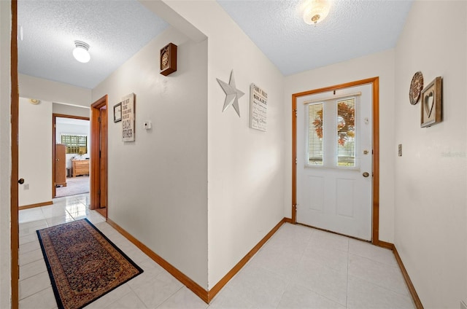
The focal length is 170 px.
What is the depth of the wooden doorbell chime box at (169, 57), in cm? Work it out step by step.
Edges: (169, 43), (168, 75)
True span ≈ 30.3 cm
Span in the image = √((169 - 168)² + (75 - 43)²) = 32 px
Depth = focal length · true span / span in the image = 170 · 30.3 / 32 = 161.0 cm
